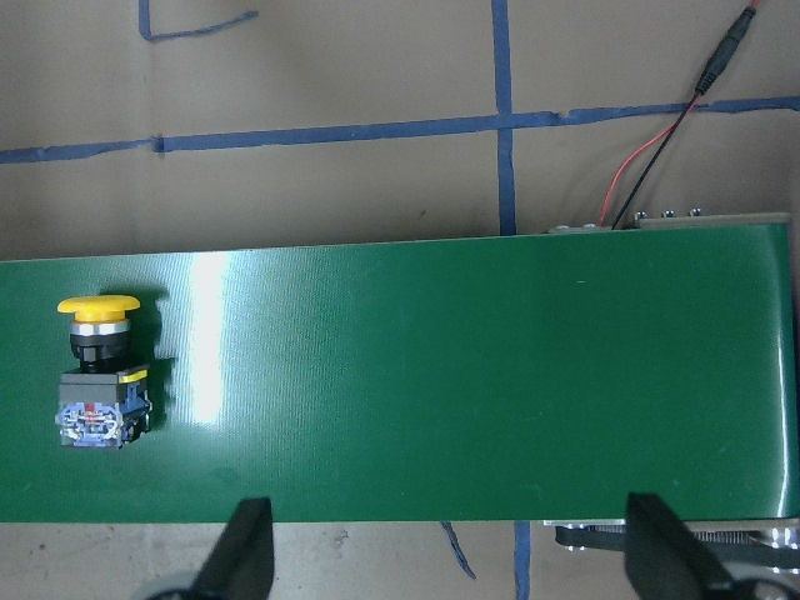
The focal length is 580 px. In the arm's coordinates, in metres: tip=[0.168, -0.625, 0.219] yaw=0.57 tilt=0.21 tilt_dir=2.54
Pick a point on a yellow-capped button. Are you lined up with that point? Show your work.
Yellow-capped button: at (93, 309)
Going straight down, the gripper lands at: (450, 430)
Error right in the image ≈ -0.186 m
Error up in the image ≈ 0.069 m
Image right, in the arm's axes = (cos(yaw), sin(yaw)) = (cos(0.57), sin(0.57)) = (0.842, 0.540)
Image up, in the arm's axes = (-sin(yaw), cos(yaw)) = (-0.540, 0.842)
Move = error right * image right + error up * image up = -0.186 * (0.842, 0.540) + 0.069 * (-0.540, 0.842) = (-0.194, -0.042) m
New position = tip + move = (0.168, -0.625) + (-0.194, -0.042) = (-0.026, -0.667) m
Length of the move = sqrt((-0.194)^2 + (-0.042)^2) = 0.198 m
Lined up (within 0.02 m)? 0.198 >= 0.02, so no
